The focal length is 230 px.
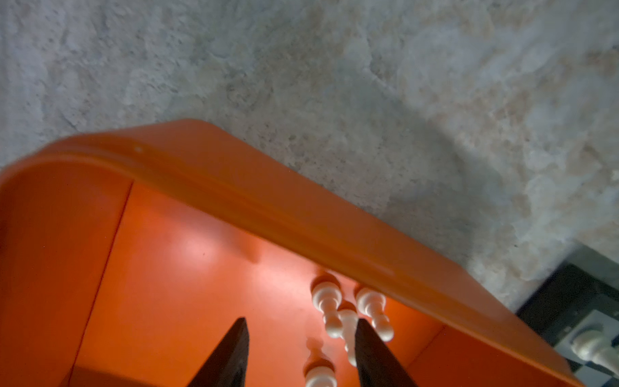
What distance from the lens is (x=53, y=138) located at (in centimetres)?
8.8

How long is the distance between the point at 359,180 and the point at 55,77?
0.126 metres

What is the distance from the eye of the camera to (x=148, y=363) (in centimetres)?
12.6

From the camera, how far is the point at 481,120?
0.353 ft

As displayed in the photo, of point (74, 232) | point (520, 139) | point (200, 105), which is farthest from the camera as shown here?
point (520, 139)

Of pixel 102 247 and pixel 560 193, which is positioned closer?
pixel 102 247

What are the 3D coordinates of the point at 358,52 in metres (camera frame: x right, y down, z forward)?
(0.019, -0.052, 0.093)

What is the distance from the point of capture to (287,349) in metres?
0.134

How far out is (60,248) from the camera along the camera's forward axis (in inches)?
2.51

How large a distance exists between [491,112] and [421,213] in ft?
0.170

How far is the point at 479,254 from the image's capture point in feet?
0.433

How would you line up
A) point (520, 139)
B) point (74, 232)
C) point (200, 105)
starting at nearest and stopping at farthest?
point (74, 232) < point (200, 105) < point (520, 139)

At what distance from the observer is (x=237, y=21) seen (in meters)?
0.084

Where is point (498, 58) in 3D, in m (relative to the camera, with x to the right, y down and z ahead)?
(0.079, -0.053, 0.100)

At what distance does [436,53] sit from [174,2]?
0.331 ft

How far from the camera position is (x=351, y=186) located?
0.110 m

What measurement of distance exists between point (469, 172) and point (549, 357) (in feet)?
0.233

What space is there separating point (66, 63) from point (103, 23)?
0.020 meters

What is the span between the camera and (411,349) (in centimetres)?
14.6

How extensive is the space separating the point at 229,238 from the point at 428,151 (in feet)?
0.332

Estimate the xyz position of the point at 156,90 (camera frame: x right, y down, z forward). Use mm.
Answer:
(-60, -38, 88)

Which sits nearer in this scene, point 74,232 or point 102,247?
point 74,232

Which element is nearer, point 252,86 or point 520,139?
point 252,86
